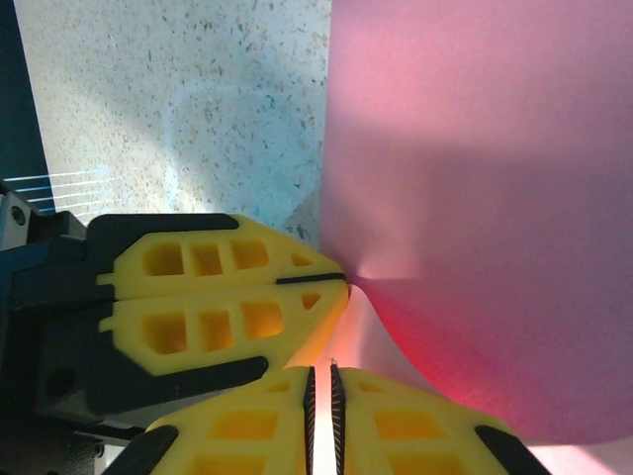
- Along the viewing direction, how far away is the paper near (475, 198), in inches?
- I'd say 3.4 in.
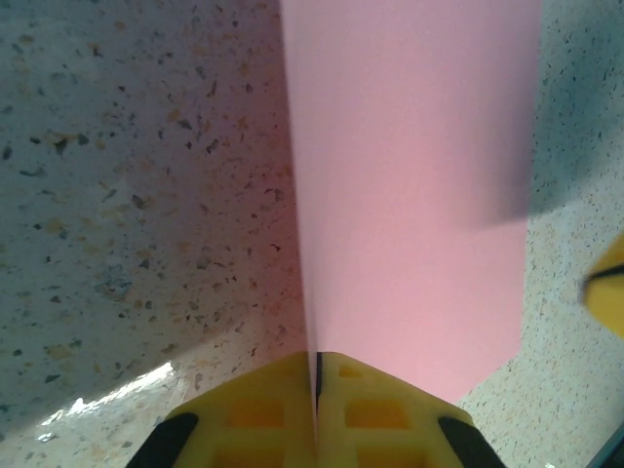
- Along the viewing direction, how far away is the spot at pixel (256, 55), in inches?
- I'd say 3.8 in.
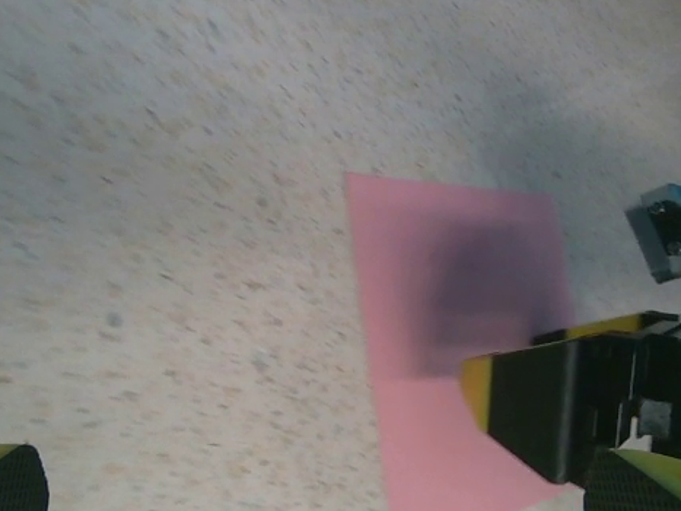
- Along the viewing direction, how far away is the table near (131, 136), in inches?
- I'd say 8.8 in.
